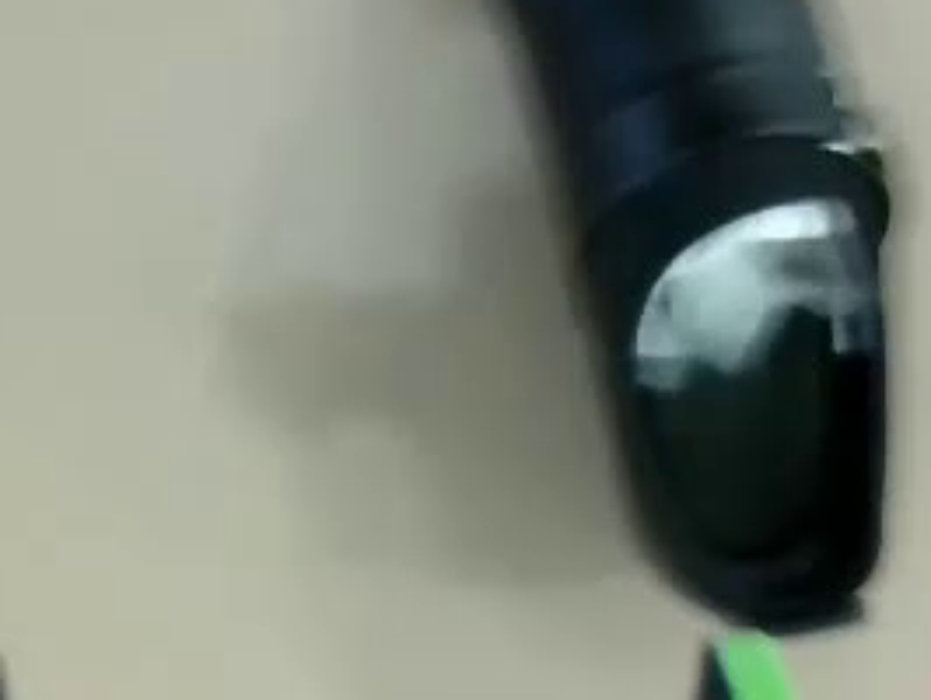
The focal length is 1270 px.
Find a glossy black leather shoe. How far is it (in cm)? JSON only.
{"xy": [729, 201], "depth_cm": 26.9}
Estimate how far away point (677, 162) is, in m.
0.278
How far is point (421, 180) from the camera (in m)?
0.364
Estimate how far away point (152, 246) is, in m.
0.373
